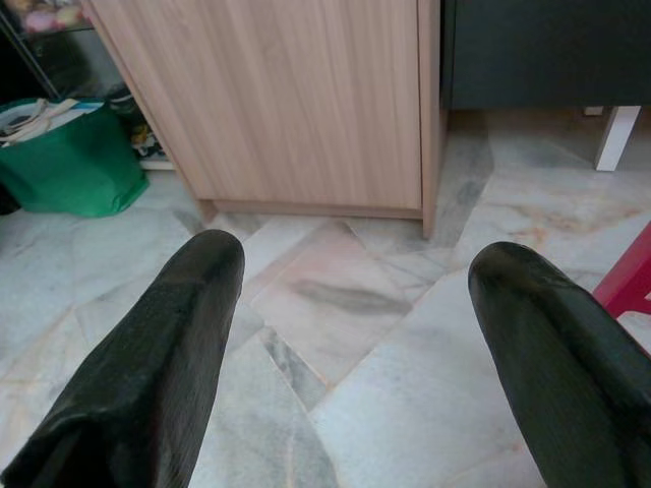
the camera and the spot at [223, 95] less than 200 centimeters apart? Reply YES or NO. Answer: YES
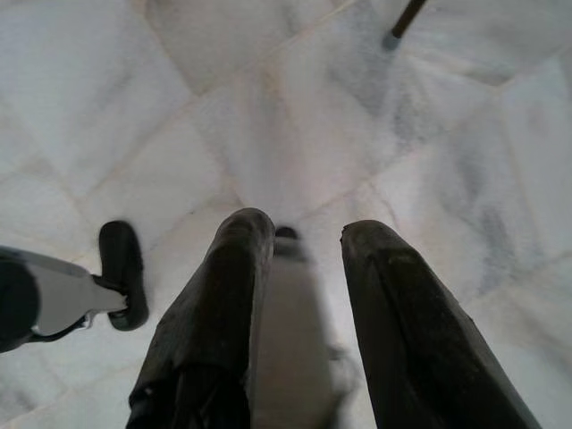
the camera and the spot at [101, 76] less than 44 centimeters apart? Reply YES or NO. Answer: NO
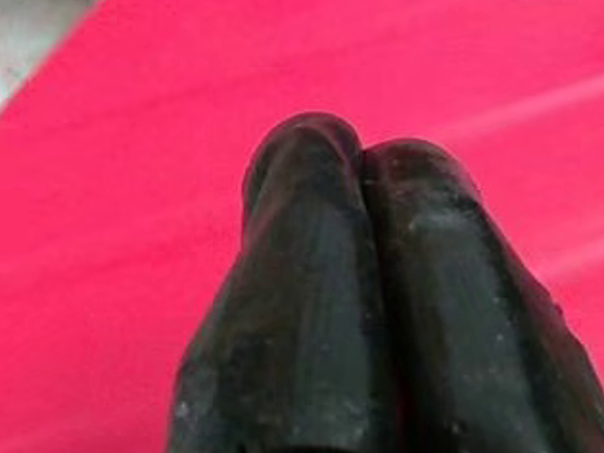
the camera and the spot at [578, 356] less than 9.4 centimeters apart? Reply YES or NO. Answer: YES
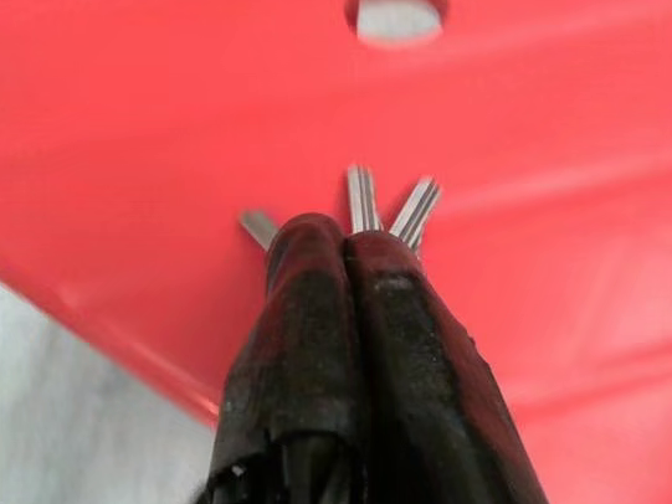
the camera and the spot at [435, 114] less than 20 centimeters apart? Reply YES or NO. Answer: YES
